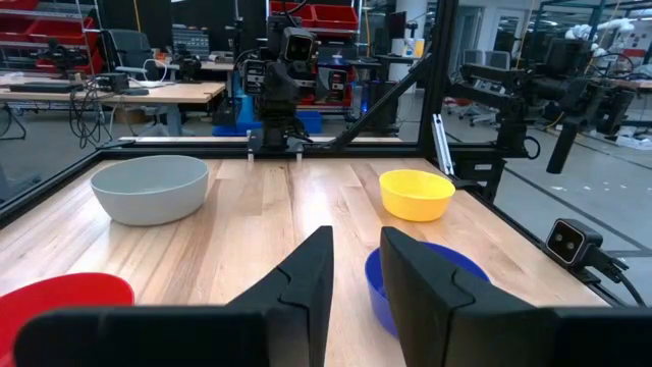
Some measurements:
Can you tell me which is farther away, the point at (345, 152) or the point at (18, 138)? the point at (18, 138)
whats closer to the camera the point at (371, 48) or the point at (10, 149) the point at (10, 149)
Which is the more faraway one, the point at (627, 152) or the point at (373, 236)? the point at (627, 152)
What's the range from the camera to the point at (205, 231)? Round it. about 45 centimeters
